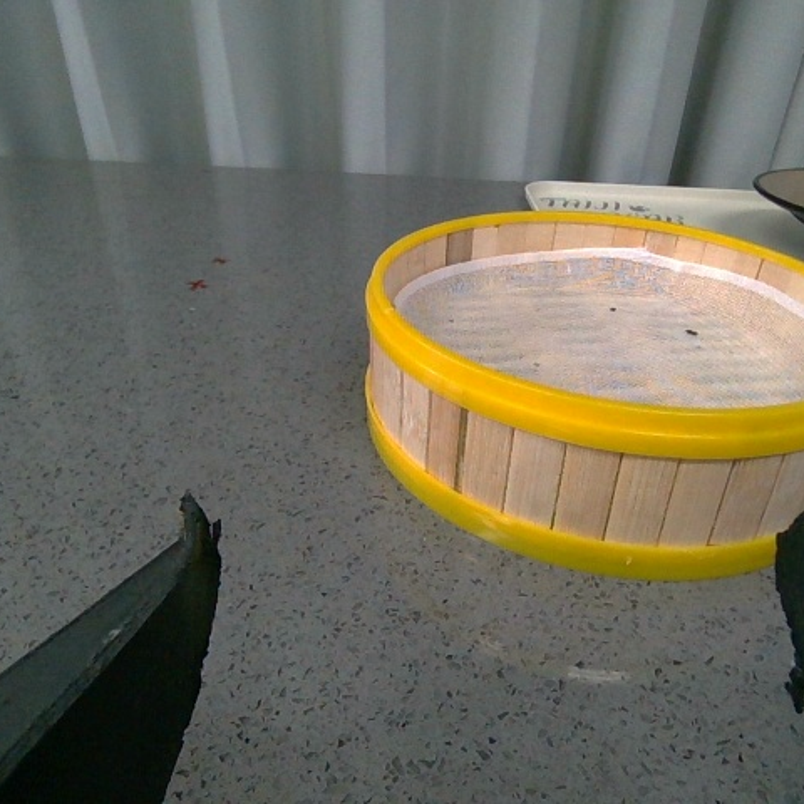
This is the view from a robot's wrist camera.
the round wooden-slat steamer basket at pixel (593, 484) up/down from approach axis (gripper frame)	Down 0.058 meters
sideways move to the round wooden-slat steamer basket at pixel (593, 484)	Right 0.043 meters
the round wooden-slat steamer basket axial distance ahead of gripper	0.097 meters
